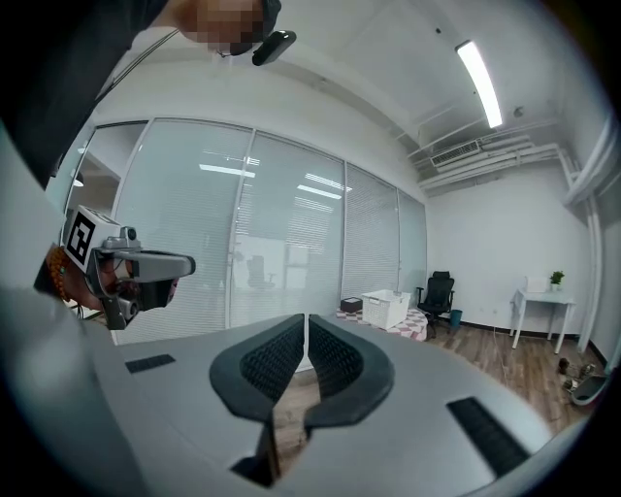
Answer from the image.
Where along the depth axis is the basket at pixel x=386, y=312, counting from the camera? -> Maybe 0.85 metres.
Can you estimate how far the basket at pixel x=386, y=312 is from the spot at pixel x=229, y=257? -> It's about 1.21 metres.
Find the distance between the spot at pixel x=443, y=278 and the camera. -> 2.17 metres from the camera.
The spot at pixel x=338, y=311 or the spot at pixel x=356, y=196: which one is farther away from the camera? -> The spot at pixel x=356, y=196 is more distant.
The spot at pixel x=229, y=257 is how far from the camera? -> Around 1.07 metres.
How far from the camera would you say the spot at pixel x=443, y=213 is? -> Close to 2.38 metres.
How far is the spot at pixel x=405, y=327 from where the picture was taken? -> I'd say 0.84 metres.
